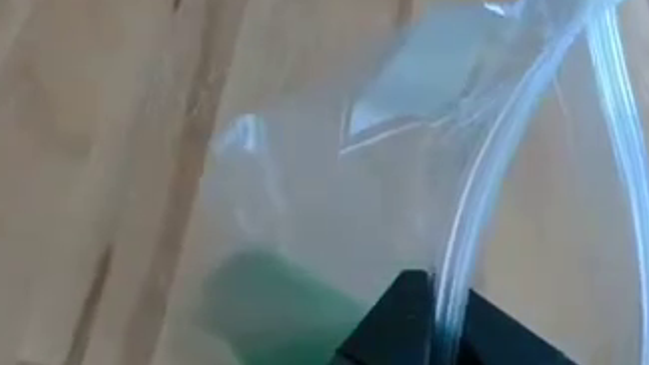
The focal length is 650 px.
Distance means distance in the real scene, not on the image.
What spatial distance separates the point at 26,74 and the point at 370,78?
0.152 metres

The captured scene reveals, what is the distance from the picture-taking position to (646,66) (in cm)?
39.6

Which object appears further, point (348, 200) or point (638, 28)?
point (638, 28)

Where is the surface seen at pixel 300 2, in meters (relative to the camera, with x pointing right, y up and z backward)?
(-0.012, 0.092, -0.334)

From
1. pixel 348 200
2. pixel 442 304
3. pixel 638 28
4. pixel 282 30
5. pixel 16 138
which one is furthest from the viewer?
pixel 638 28

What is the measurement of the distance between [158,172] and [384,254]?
9.8 cm

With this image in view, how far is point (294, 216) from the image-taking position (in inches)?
10.74

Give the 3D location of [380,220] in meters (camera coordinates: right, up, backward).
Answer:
(0.025, -0.017, -0.280)

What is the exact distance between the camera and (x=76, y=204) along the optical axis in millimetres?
248

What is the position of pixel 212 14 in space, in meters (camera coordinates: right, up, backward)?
(-0.053, 0.080, -0.313)

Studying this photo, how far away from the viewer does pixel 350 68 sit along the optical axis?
1.056ft

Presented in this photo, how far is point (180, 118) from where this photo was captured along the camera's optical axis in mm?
280

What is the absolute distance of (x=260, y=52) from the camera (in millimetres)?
311

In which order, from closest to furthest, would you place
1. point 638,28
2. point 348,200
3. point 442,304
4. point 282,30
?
point 442,304, point 348,200, point 282,30, point 638,28

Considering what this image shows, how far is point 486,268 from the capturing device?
0.286 metres

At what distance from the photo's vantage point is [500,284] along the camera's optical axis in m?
0.284

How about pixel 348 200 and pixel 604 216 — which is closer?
pixel 348 200

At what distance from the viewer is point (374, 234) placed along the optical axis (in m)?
0.276

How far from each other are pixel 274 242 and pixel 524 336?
19.1cm

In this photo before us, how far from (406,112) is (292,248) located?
3.67 inches

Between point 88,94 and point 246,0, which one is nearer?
point 88,94

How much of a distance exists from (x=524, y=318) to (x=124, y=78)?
20.2 centimetres

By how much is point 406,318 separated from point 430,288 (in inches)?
0.53
